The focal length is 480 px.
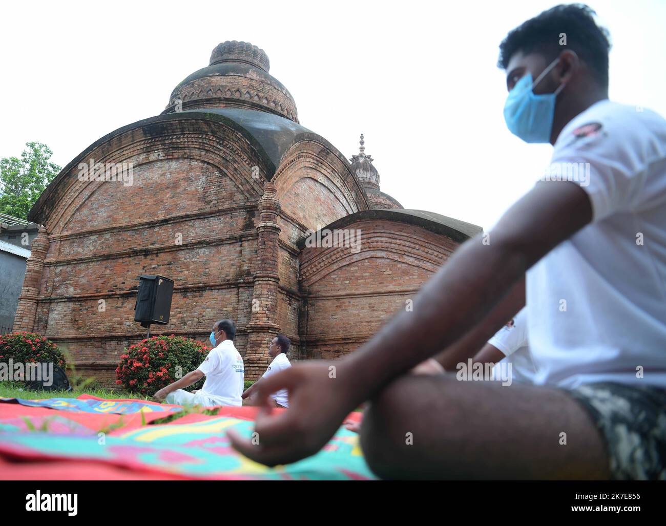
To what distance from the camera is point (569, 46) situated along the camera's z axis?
1.40 meters

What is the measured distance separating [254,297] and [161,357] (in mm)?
2213

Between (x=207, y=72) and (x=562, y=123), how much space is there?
15.9 meters

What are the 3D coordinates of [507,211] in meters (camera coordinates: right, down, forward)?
(0.39, -0.11, 1.08)

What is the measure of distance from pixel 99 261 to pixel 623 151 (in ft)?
44.7

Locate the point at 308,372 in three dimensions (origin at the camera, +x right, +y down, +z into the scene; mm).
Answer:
(-49, 221, 977)

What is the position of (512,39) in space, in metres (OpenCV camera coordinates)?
(0.56, -0.69, 1.51)

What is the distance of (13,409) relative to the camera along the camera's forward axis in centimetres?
288

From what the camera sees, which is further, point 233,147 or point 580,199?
point 233,147

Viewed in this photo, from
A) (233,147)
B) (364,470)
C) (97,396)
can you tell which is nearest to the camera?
(364,470)

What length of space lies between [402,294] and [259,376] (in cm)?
354

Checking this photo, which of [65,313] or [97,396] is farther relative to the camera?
[65,313]

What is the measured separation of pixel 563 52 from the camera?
1.39m

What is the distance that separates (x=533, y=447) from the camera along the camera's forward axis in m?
0.94

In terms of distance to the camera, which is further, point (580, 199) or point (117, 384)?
point (117, 384)

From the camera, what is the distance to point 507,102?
157 centimetres

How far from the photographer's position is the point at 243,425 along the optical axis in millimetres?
2428

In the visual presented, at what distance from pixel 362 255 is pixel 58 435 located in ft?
32.3

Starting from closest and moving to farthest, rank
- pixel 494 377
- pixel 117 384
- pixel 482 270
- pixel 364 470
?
pixel 482 270
pixel 364 470
pixel 494 377
pixel 117 384

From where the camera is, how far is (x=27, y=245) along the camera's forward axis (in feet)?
72.3

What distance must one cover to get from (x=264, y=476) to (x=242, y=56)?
17047mm

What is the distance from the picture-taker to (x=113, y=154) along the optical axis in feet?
44.6

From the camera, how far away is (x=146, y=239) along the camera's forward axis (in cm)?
1237
